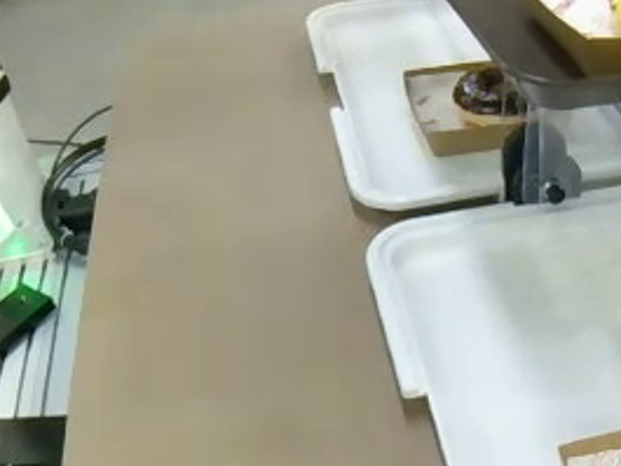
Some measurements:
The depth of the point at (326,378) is 58.8 cm.
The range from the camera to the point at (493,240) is 66.1 cm.
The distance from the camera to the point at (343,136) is 79.2 cm.
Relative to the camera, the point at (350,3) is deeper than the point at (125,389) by 45.0 cm.
